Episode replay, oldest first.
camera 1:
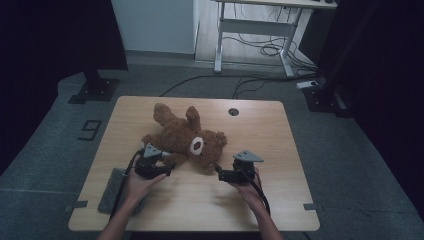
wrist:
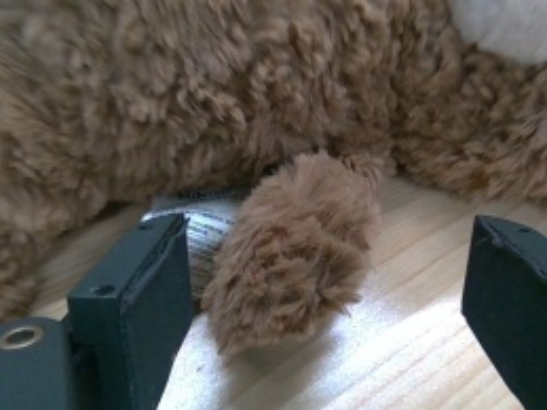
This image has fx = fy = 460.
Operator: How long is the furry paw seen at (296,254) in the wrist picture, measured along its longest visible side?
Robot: About 5.3 cm.
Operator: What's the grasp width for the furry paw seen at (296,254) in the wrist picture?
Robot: My estimate is 3.6 cm.
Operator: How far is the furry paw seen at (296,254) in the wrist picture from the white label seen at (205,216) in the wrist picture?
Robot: That's roughly 4.4 cm.
